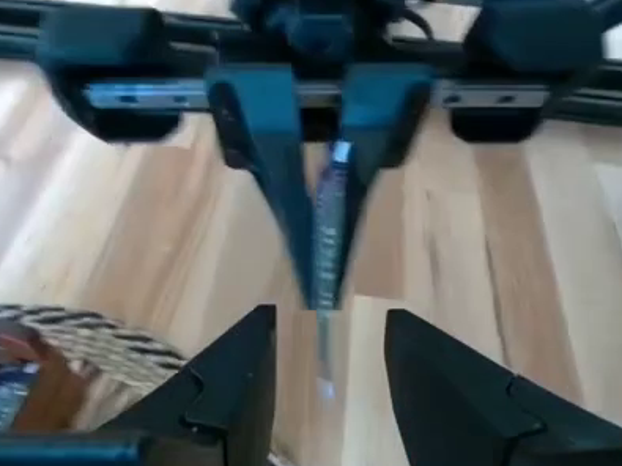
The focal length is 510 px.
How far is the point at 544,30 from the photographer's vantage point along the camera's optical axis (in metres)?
0.172

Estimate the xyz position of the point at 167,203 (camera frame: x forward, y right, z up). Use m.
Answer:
(0.359, -0.101, 0.020)

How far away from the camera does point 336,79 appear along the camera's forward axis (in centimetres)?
18.5

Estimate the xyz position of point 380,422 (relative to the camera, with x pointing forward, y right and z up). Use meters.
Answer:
(0.267, 0.036, -0.100)

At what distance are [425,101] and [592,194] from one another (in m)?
0.281

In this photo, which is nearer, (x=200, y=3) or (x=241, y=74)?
(x=241, y=74)

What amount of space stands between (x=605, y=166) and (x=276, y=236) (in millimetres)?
276

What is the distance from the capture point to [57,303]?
0.300 m

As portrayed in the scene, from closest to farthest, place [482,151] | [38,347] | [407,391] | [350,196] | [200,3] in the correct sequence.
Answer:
[407,391]
[350,196]
[38,347]
[482,151]
[200,3]

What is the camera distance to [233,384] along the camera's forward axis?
0.226 ft

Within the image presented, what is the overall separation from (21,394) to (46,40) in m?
0.151

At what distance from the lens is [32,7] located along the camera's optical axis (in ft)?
1.609

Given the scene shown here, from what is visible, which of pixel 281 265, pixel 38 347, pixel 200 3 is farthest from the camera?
pixel 200 3

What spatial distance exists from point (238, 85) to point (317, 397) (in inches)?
6.95

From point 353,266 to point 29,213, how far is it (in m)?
0.225

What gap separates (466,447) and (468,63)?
15.6 cm

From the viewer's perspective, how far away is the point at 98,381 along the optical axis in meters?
0.269

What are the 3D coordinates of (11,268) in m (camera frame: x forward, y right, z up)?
(0.313, -0.188, -0.022)

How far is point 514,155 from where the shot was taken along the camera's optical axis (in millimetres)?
418

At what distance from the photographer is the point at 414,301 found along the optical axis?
0.318 metres

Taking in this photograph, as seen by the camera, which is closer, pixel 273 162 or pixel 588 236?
pixel 273 162

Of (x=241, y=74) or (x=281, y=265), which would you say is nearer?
(x=241, y=74)

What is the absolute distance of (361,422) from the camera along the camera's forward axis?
10.48 inches
